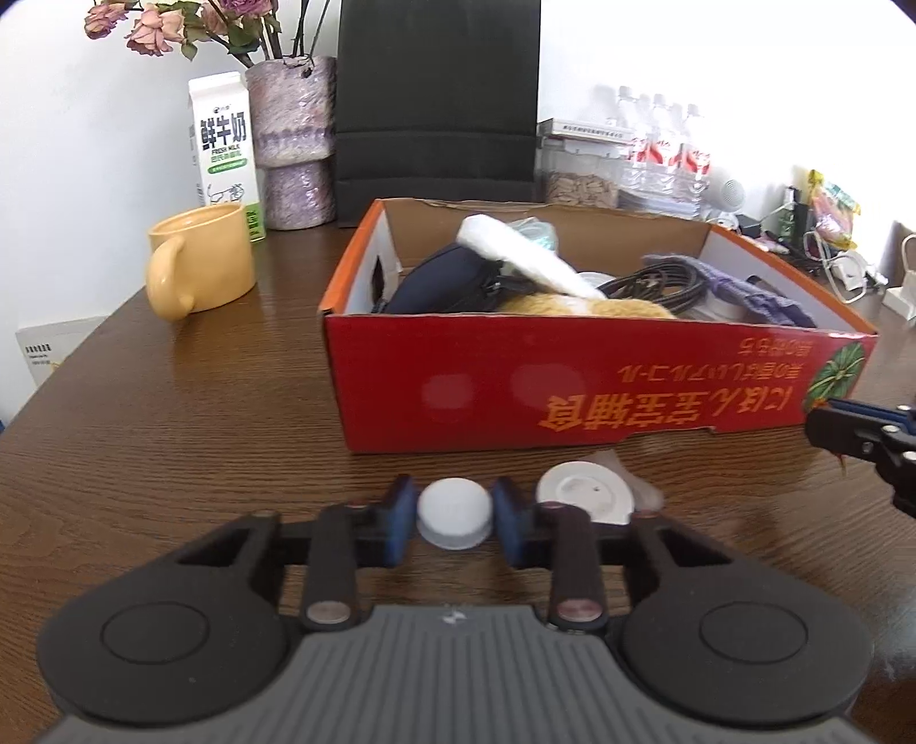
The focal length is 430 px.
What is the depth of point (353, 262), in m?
0.199
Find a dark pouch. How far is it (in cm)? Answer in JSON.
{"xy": [441, 281], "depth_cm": 19.5}
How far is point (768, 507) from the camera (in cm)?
16.3
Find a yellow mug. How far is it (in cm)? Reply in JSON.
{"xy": [201, 266], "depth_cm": 30.1}
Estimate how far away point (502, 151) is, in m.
0.485
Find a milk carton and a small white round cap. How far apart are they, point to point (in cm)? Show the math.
Milk carton: pixel (226, 155), depth ~ 41.4 cm
Small white round cap: pixel (454, 518), depth ~ 13.3 cm
Offset across the image ~ 42.4 cm
Depth offset = 41.4 - 13.3 = 28.1 cm
Distance = sqrt(offset across the image**2 + depth offset**2) = sqrt(42.4**2 + 28.1**2) = 50.9 cm
